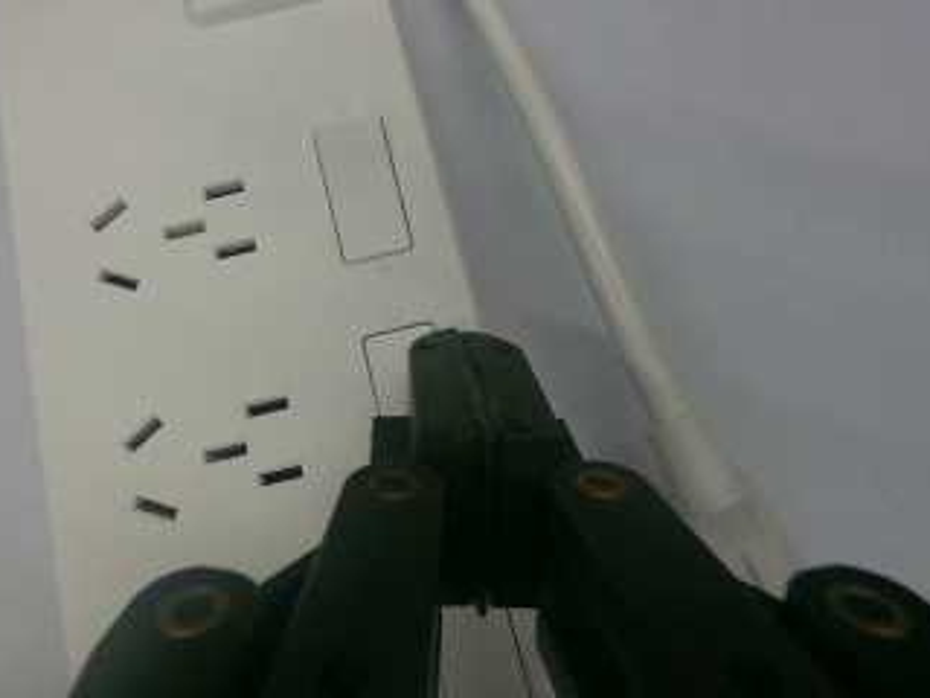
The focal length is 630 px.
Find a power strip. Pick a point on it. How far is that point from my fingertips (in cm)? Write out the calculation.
Where the fingertips would meet: at (452, 385), depth ~ 11.2 cm
Power strip: at (233, 237), depth ~ 12.3 cm
Ahead = object depth - fingertip depth = 12.3 - 11.2 = 1.1 cm
Right of the fingertips ~ -4.2 cm
Down from the fingertips ~ -2.8 cm
Straight-line distance = sqrt(ahead**2 + right**2 + down**2) = sqrt(1.1**2 + (-4.2)**2 + (-2.8)**2) = 5.2 cm
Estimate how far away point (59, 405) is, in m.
0.117
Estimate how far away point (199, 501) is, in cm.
11.2
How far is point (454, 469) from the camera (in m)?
0.077
